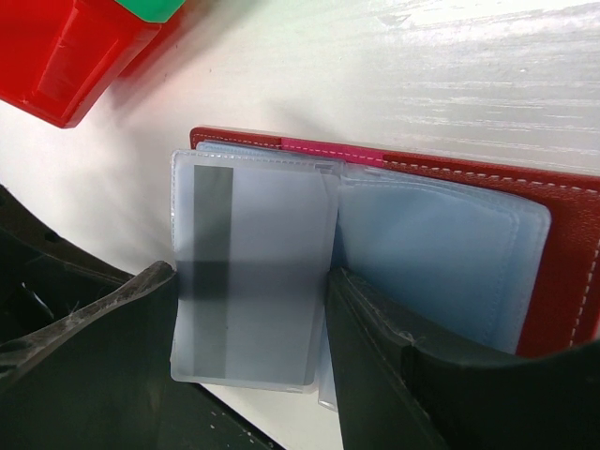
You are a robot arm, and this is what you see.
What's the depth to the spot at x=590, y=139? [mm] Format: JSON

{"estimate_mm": 96}

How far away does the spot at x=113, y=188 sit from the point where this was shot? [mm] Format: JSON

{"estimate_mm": 269}

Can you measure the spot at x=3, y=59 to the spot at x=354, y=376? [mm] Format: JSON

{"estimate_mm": 231}

